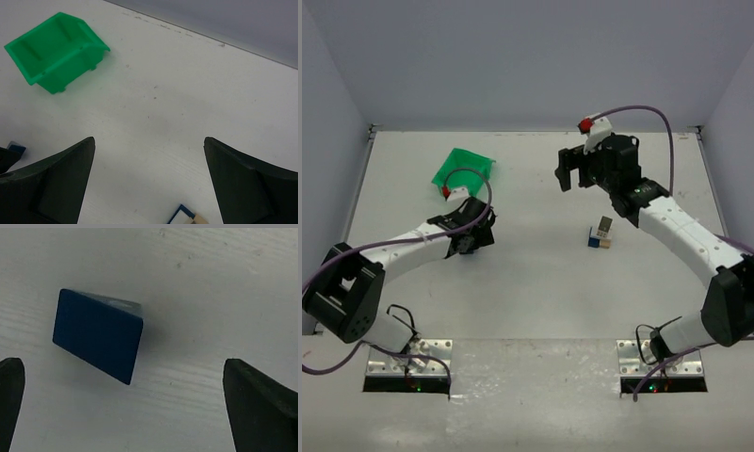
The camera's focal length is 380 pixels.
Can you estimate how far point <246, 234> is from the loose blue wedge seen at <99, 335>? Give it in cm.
8.9
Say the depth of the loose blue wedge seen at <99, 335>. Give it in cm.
18.3
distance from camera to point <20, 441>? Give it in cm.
21.4
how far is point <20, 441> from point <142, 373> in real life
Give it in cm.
7.9
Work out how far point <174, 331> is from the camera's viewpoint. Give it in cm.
20.2
